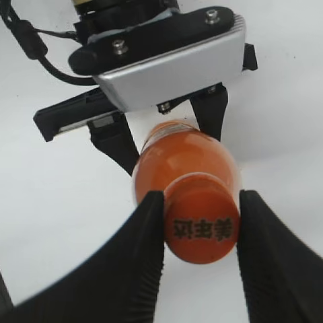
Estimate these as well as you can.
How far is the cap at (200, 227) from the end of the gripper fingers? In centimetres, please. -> About 0.4 centimetres.
